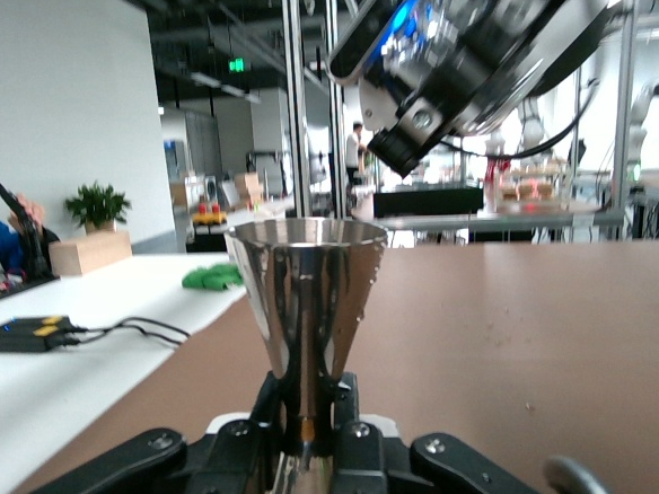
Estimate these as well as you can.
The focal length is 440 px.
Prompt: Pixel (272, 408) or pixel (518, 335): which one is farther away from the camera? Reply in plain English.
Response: It's pixel (518, 335).

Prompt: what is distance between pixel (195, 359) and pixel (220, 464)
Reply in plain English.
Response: That's roughly 56.0 cm.

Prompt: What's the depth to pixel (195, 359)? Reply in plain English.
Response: 63.1 cm or so.

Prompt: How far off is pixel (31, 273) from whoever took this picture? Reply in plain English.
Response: Pixel (31, 273) sits about 116.6 cm away.

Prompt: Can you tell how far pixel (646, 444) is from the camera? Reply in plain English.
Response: I'd estimate 38.9 cm.

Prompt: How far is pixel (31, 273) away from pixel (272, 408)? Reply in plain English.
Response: About 128.6 cm.

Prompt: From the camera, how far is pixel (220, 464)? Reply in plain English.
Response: Roughly 10.8 cm from the viewpoint.

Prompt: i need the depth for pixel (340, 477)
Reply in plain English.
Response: Depth: 9.7 cm.

